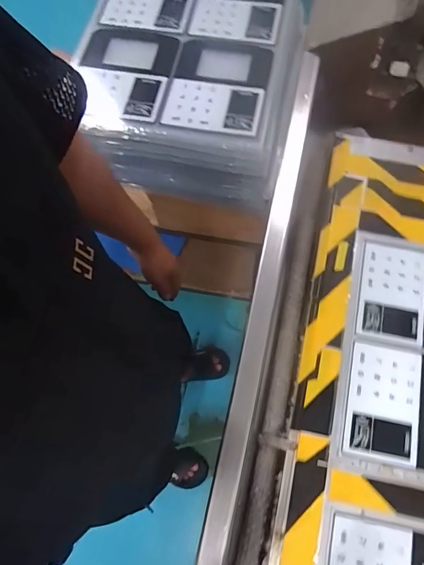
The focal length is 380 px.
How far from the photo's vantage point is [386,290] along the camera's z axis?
527 millimetres

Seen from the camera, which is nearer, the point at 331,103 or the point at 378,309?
the point at 378,309

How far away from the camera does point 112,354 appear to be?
18.49 inches

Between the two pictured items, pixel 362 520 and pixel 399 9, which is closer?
pixel 362 520

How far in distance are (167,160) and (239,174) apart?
0.382 feet

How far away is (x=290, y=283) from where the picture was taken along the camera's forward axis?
553 millimetres

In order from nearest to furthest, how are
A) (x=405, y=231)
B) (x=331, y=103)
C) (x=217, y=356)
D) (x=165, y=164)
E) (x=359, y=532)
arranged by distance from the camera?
1. (x=359, y=532)
2. (x=405, y=231)
3. (x=165, y=164)
4. (x=331, y=103)
5. (x=217, y=356)

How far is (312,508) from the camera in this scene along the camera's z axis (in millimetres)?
423

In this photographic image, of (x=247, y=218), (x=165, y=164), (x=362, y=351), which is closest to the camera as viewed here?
(x=362, y=351)

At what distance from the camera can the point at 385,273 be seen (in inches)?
20.97

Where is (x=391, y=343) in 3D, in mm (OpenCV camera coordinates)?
(245, 84, 494)

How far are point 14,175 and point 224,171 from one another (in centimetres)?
31.6

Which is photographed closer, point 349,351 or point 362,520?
point 362,520

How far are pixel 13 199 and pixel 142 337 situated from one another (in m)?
0.195

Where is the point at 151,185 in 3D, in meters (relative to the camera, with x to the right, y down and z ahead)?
(-0.100, -0.165, 0.685)

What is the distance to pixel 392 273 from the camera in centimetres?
53.2

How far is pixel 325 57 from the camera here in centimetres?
64.1

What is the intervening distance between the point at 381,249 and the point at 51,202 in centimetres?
43.2

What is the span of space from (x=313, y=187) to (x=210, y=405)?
36.18 inches

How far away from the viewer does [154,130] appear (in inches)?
23.57

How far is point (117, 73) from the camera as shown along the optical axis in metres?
0.638

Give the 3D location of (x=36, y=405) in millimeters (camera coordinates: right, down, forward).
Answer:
(-201, 144, 454)

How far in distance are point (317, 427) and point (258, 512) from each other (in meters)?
0.124
